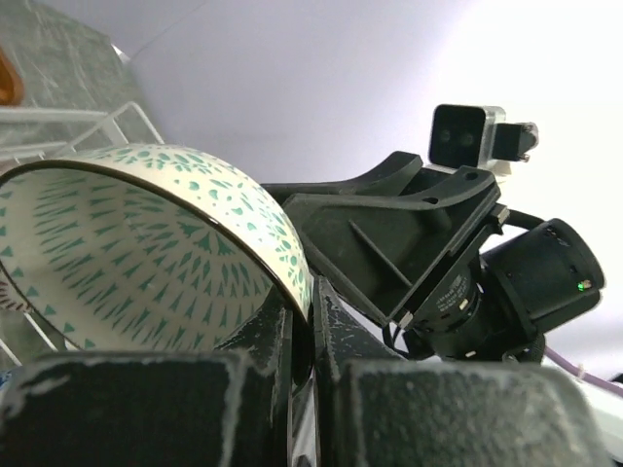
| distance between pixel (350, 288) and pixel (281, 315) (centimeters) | 7.8 |
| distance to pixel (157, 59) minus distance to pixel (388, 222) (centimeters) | 51.7 |
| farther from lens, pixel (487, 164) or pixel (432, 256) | pixel (487, 164) |
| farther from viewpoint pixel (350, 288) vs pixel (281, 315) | pixel (350, 288) |
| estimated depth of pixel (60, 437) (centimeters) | 3.3 |
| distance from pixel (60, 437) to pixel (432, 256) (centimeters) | 18.2 |
